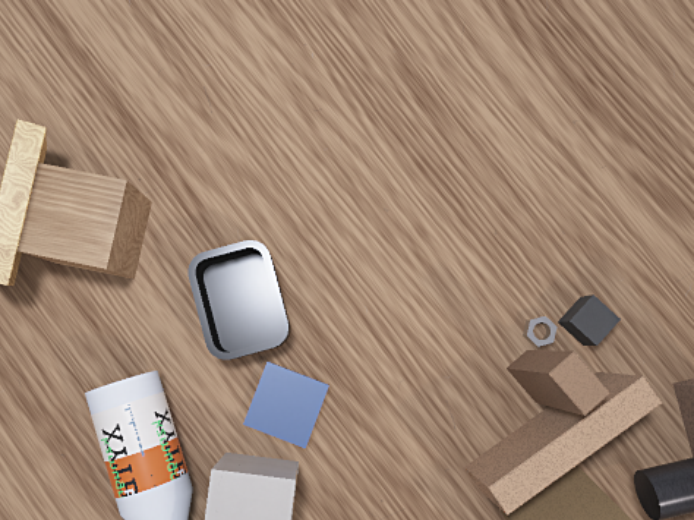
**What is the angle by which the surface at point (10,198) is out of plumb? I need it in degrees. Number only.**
68

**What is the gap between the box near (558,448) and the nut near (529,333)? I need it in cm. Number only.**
3.6

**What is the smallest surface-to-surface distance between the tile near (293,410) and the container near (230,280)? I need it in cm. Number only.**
0.8

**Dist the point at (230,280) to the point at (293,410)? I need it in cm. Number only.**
10.2

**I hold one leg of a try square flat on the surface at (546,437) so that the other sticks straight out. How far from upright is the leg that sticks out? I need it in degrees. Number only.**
89

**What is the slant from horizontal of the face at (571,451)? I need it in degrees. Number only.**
0

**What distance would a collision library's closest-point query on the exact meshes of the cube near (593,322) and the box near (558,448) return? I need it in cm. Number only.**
2.0

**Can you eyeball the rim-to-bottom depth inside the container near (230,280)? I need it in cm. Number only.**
3.3

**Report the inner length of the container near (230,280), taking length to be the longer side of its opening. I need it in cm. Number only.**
6.4

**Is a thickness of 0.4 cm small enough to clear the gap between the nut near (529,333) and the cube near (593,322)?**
yes

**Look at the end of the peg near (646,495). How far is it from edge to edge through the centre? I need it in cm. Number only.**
3.2

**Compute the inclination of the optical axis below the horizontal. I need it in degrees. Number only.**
83

